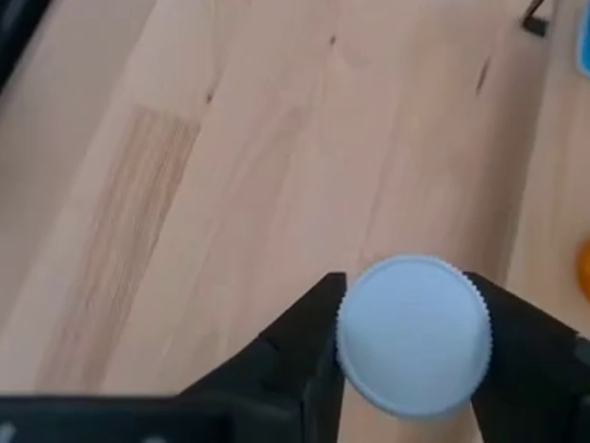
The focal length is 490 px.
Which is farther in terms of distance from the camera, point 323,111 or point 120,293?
point 323,111

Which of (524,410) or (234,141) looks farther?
(234,141)

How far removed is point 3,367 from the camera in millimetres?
219

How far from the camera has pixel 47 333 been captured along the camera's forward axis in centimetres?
22.3

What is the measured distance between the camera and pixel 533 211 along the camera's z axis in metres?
0.20

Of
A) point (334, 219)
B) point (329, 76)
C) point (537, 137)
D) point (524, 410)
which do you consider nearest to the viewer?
point (524, 410)

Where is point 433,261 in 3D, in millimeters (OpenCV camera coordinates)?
(24, 7, 84)

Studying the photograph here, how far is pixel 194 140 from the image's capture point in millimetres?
252

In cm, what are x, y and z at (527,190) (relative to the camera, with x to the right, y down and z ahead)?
(10.2, -1.4, 20.8)

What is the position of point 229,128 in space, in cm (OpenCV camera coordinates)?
(-3.2, -4.7, 25.5)

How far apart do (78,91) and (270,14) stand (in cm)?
10.8

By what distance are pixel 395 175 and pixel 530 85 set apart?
4.08 inches

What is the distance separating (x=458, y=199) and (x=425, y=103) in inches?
2.25

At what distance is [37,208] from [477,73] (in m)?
0.24

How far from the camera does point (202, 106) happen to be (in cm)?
25.7

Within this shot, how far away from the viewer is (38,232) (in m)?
0.23

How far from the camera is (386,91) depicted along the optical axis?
0.27 meters

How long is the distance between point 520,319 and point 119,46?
0.817 ft

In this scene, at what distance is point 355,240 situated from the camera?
0.24 m

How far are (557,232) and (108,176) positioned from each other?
0.680 feet

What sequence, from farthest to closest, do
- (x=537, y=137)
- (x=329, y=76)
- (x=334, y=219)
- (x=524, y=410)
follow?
(x=329, y=76) > (x=334, y=219) > (x=537, y=137) > (x=524, y=410)

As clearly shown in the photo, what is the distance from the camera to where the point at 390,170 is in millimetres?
255
